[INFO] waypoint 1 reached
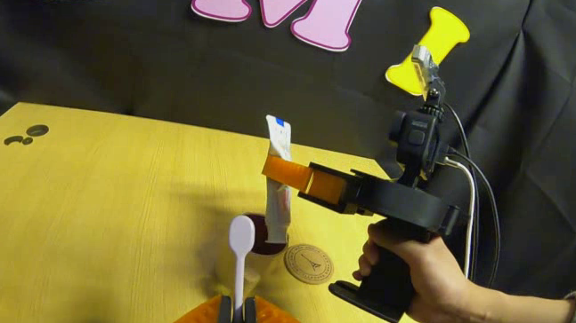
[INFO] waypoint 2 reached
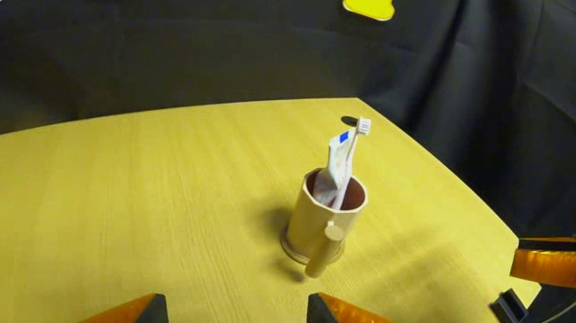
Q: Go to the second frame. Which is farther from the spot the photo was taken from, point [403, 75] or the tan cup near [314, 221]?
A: point [403, 75]
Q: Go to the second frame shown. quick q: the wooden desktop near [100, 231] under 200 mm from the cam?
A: nope
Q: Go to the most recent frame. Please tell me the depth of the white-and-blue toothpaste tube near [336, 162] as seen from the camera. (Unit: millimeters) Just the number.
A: 298
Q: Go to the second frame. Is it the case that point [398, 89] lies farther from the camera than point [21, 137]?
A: yep
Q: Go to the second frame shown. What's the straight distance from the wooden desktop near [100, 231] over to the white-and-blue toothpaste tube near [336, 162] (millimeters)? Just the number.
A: 309
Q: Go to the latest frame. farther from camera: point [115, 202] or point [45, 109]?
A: point [45, 109]
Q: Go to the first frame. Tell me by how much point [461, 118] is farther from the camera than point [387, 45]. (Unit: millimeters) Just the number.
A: 243
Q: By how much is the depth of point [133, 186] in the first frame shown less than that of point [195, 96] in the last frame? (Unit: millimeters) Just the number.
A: 143
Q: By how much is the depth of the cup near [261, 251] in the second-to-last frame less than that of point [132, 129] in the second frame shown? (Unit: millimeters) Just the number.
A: 211
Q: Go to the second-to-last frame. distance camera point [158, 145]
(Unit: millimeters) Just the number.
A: 569
